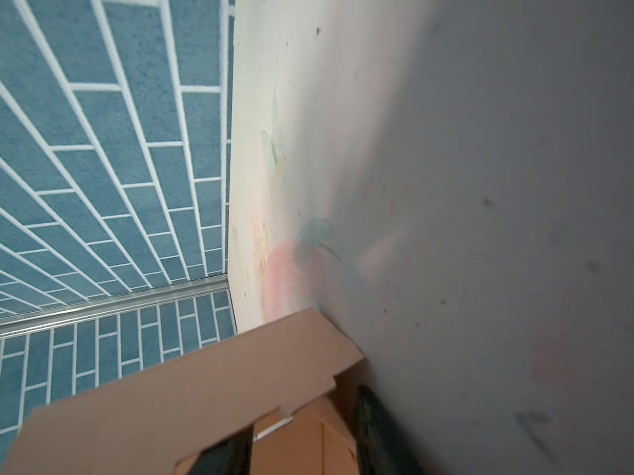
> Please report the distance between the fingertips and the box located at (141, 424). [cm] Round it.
5 cm in a straight line.
